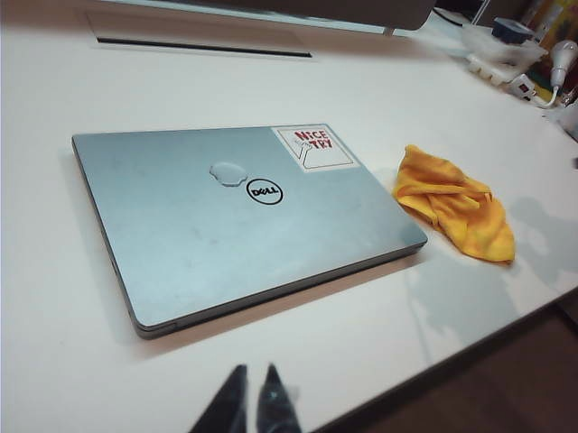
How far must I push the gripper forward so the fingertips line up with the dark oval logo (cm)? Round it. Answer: 33
